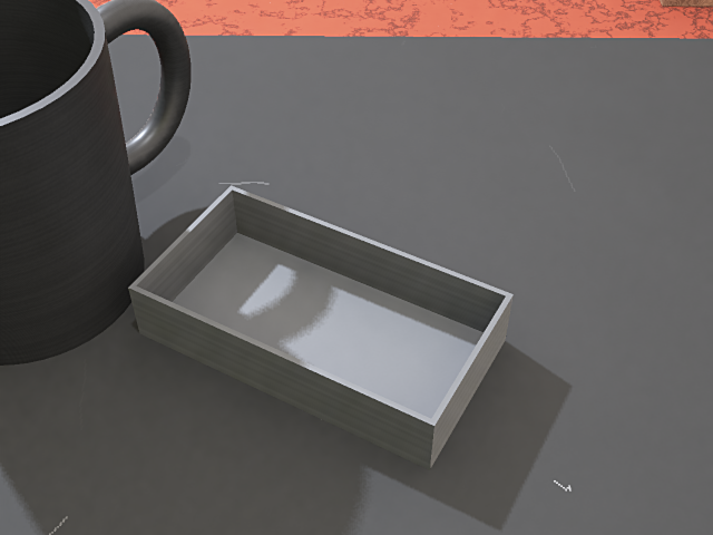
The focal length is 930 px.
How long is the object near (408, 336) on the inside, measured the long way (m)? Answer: 0.094 m
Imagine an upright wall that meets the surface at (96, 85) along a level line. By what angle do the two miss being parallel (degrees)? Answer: 1°
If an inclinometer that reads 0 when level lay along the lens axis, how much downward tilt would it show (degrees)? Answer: 46°
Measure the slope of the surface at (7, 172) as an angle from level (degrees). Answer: 88°
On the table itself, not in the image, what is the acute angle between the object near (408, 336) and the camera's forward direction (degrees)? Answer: 61°
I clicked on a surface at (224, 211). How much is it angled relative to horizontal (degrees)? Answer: 90°
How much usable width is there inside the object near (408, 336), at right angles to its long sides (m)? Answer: 0.048 m
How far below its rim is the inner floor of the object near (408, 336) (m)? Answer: 0.019 m
